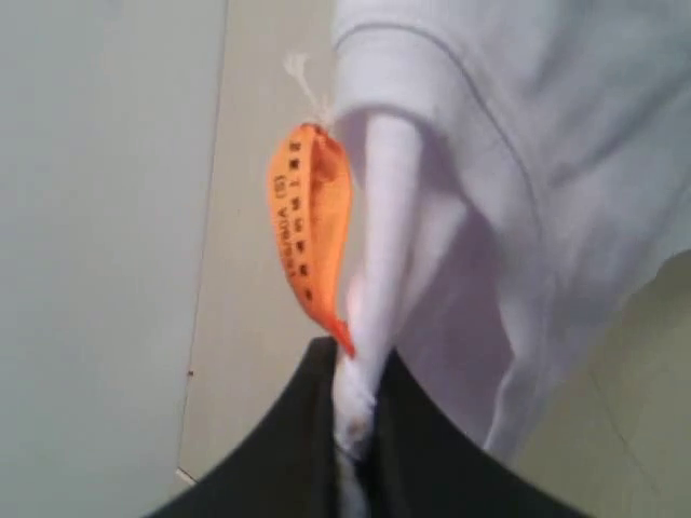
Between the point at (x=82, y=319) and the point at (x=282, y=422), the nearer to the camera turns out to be the point at (x=282, y=422).
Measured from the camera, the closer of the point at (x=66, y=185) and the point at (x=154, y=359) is the point at (x=66, y=185).
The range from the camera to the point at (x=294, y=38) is 20 inches.
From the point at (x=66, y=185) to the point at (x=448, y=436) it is 16 inches.
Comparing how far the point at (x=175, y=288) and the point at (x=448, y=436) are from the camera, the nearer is the point at (x=448, y=436).
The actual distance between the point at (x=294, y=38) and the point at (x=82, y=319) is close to 12 inches.
